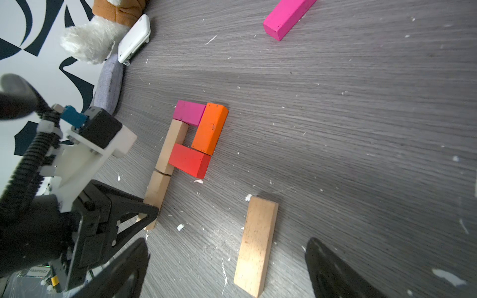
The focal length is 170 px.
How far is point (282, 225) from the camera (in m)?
0.15
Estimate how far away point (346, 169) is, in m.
0.14
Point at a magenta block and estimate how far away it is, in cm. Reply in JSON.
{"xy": [189, 111], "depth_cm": 23.8}
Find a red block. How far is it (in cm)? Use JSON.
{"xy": [187, 159], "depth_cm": 21.8}
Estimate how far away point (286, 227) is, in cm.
15.2
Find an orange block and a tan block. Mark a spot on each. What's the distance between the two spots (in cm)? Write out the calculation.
Orange block: pixel (216, 112), depth ≈ 21.1 cm
Tan block: pixel (254, 253), depth ≈ 14.7 cm
Difference across the image ≈ 13.6 cm
Depth difference = 21.1 - 14.7 = 6.4 cm
Total distance = √(difference across the image² + depth difference²) = √(13.6² + 6.4²) = 15.0 cm
